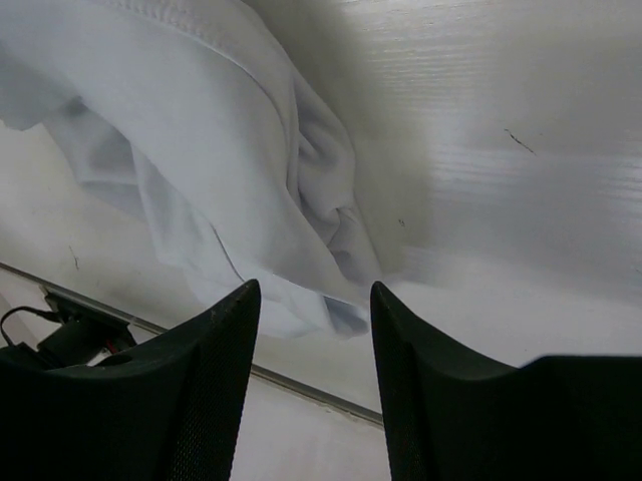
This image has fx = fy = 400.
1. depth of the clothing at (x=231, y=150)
Approximately 6.1 inches.
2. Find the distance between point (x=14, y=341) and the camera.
Approximately 28.4 inches.
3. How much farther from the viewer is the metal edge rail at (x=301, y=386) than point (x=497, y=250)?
Approximately 6.7 inches.
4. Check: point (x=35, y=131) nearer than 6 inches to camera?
No.
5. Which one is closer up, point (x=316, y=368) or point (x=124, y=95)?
Point (x=124, y=95).
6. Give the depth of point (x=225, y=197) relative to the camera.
Approximately 6.3 inches.
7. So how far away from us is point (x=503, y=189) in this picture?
Approximately 7.0 inches.
